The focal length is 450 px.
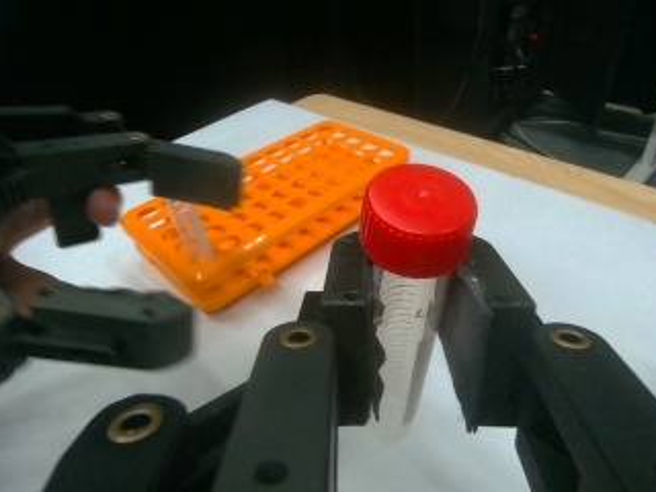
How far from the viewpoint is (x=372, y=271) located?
0.09m

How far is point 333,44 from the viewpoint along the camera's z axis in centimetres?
167.9

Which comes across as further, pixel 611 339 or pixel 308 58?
pixel 308 58

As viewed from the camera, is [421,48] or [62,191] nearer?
[62,191]

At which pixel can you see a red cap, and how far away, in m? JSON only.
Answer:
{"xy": [419, 220], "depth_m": 0.071}

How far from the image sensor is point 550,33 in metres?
1.82

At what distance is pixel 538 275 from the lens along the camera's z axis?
1.118 ft

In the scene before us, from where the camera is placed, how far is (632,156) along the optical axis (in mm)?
1609

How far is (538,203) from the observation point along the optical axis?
41.3 centimetres

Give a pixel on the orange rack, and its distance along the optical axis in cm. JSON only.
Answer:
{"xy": [283, 189], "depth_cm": 39.1}

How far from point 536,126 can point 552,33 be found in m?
0.39

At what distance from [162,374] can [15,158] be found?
0.18 metres

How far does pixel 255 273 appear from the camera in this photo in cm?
35.2

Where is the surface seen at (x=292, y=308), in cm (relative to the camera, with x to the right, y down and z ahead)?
(-2.7, 4.8, 34.5)

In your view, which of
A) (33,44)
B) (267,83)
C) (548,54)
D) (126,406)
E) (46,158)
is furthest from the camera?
(548,54)

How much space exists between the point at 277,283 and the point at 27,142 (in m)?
0.22

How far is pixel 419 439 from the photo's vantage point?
0.25m

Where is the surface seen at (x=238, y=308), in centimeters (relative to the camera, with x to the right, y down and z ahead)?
(-6.8, 4.8, 35.2)

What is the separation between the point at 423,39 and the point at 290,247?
137.5 cm
